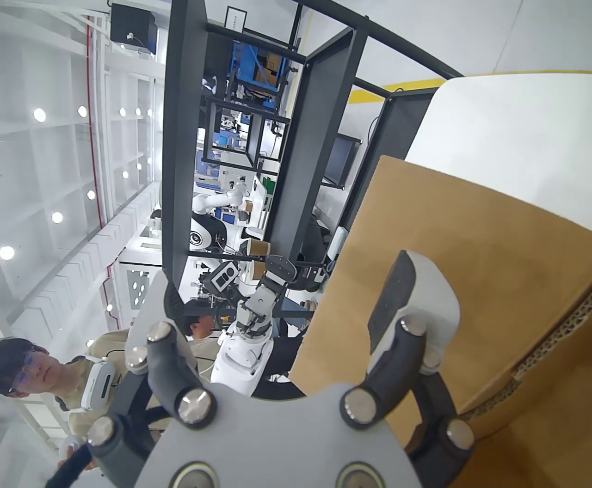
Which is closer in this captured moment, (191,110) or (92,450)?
(92,450)

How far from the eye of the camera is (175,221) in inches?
21.85

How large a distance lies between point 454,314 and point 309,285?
1.636 m

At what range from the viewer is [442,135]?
1.128 feet

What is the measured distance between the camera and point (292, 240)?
634mm

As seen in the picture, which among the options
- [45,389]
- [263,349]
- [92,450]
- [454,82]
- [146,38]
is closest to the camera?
[92,450]

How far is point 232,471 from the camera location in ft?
0.168

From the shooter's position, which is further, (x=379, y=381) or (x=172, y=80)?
(x=172, y=80)

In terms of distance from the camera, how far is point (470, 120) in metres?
0.300

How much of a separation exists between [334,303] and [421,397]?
0.077 metres

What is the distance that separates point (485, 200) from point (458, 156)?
30.6 cm

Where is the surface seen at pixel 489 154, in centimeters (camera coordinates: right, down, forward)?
(26.5, -12.4, 27.5)

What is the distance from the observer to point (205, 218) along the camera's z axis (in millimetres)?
1658

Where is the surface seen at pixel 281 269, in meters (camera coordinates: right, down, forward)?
(-0.014, 0.042, 0.401)

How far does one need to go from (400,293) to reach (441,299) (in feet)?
0.041

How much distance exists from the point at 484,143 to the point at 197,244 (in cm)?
165.6

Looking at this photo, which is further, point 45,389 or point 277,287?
point 45,389

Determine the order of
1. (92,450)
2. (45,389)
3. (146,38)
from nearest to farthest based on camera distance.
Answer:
1. (92,450)
2. (45,389)
3. (146,38)

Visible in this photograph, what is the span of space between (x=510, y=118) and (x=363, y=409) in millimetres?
381

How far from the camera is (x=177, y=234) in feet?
2.019

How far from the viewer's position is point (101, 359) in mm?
787

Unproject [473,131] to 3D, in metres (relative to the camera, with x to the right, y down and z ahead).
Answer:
(0.262, -0.166, 0.295)

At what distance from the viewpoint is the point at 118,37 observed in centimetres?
249.5
